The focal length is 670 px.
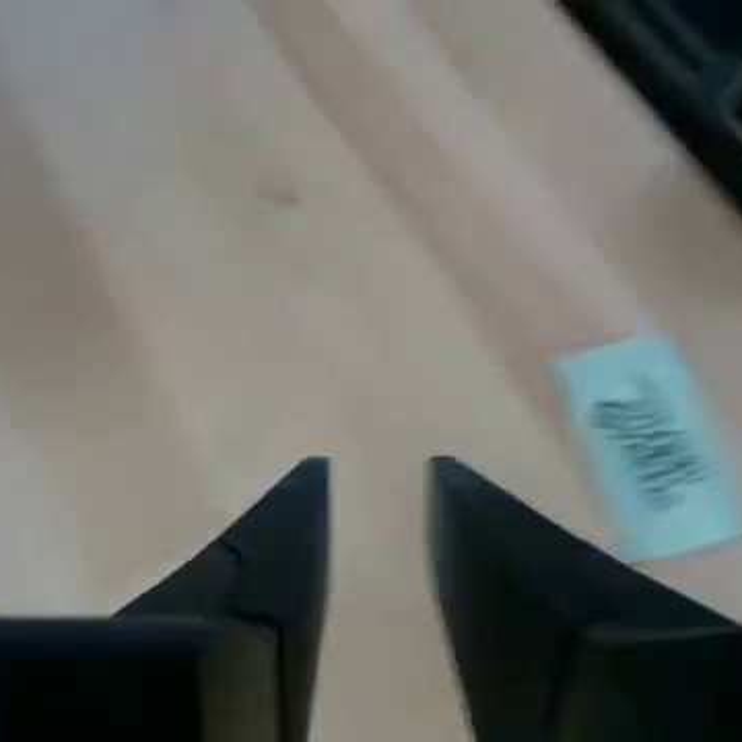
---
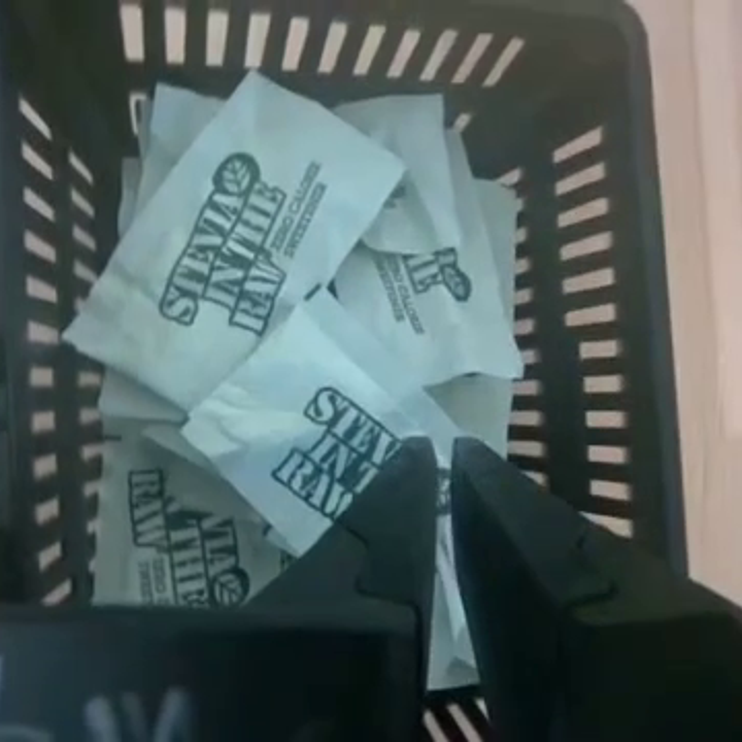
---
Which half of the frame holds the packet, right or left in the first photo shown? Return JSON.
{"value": "right"}
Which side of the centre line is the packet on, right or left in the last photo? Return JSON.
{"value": "left"}
